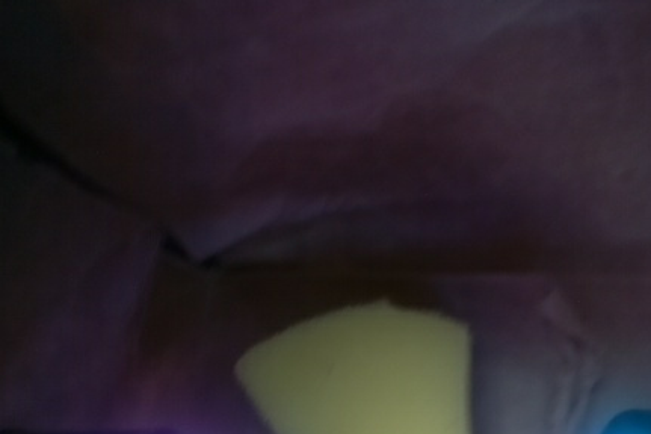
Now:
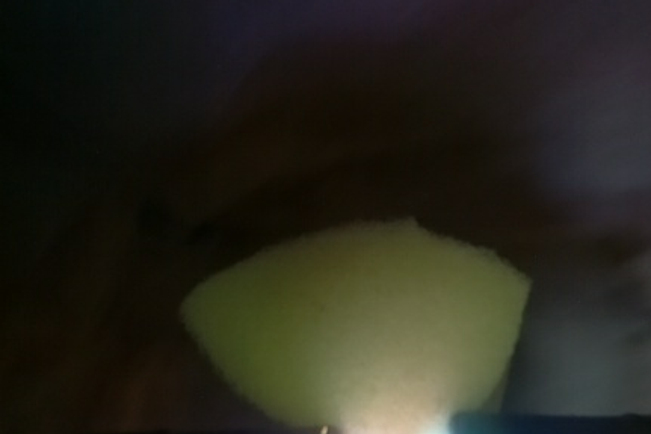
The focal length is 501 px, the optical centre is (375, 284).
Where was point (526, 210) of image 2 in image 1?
[575, 246]
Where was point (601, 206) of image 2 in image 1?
[643, 247]
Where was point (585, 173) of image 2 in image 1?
[630, 217]
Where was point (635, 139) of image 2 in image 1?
out of view
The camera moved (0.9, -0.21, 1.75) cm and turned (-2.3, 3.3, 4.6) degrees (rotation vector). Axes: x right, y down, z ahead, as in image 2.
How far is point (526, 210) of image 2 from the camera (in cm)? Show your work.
In image 1: (575, 246)
Lens distortion: small
Corrected for the turn = (575, 246) rotated by (2.3, -3.3, -4.6) degrees = (539, 212)
Shift in x = 539 − 526 = 13 px
Pixels from centre = 539 − 375 = 164 px
Depth = (focal length × move right − pixels from centre × move ahead) ÷ shift = (501 × 0.9 − 164 × 1.75) ÷ 13 = (450.9 − 287) ÷ 13 = 163.9 ÷ 13 = 12.6 cm
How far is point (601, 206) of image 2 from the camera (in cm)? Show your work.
In image 1: (643, 247)
Lens distortion: small
Corrected for the turn = (643, 247) rotated by (2.3, -3.3, -4.6) degrees = (604, 208)
Shift in x = 604 − 601 = 3 px, too small to triangulate
Depth by eye ≈ 11.5 cm
